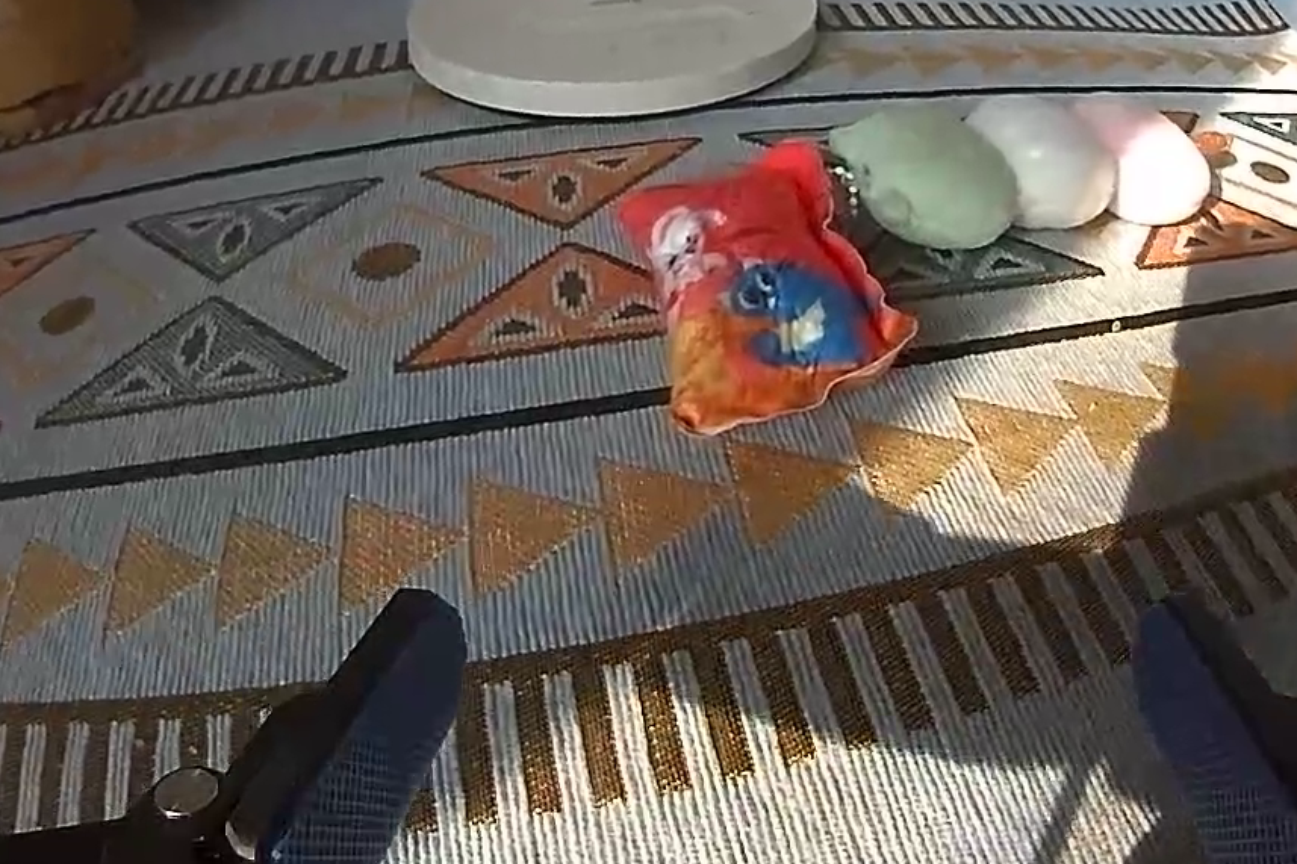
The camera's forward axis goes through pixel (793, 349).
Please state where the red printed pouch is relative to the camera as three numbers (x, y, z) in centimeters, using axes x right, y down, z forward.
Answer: -0.2, -1.3, 19.5
